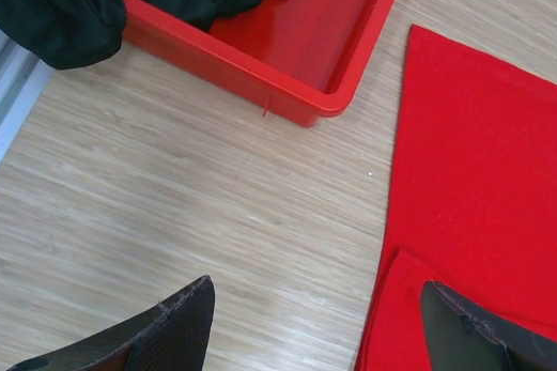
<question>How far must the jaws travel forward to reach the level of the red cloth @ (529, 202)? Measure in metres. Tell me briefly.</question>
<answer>About 0.221 m.</answer>
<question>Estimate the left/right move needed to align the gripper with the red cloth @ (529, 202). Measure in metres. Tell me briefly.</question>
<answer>0.213 m right to line up with the red cloth @ (529, 202).</answer>
